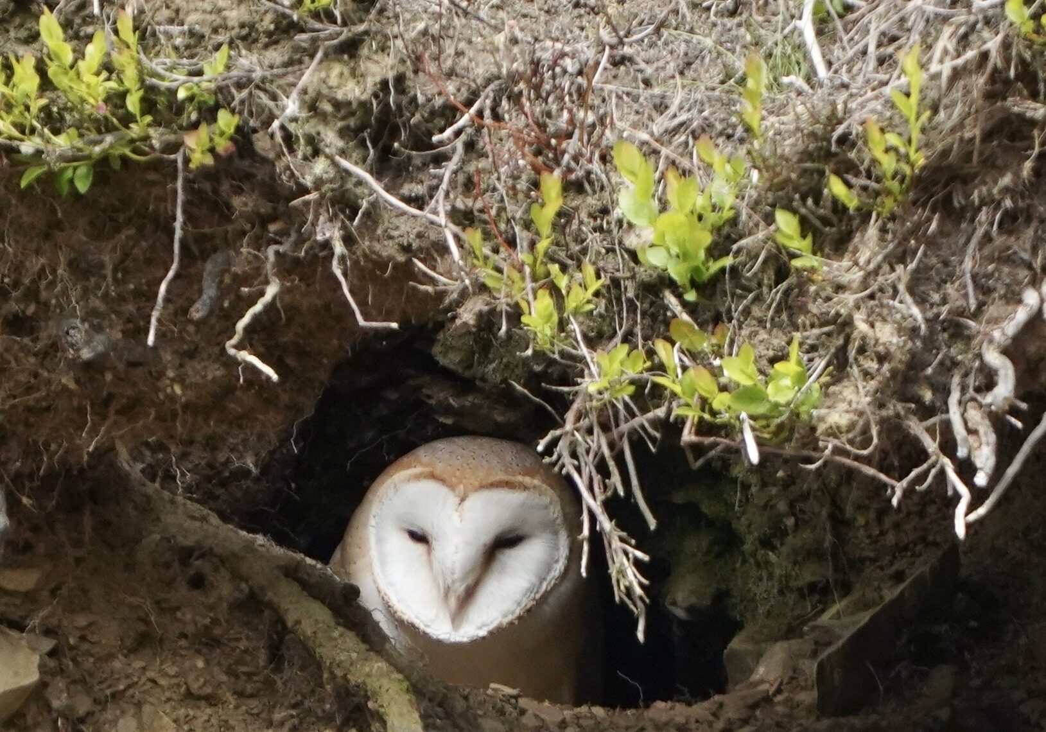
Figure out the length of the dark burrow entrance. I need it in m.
roughly 0.236 m
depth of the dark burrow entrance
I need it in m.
roughly 0.764 m
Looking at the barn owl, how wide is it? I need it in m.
roughly 0.136 m
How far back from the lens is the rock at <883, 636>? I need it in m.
roughly 0.634 m
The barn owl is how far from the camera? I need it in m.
roughly 0.726 m
